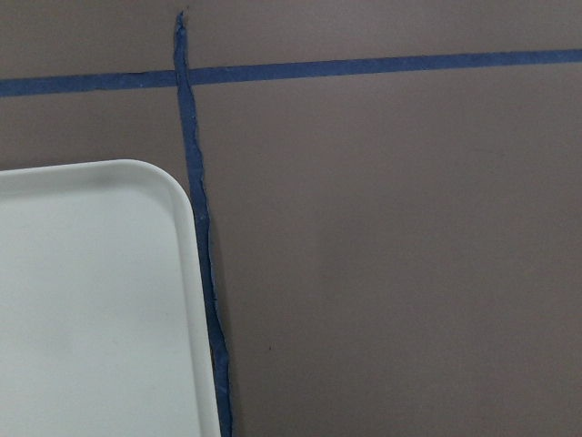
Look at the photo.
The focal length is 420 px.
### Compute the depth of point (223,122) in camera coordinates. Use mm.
252 mm

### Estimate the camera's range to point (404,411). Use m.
0.25 m

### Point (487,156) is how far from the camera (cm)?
28 cm

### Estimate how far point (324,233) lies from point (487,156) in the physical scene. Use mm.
127 mm

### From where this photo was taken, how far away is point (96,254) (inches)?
9 in

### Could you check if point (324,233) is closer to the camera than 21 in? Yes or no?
Yes

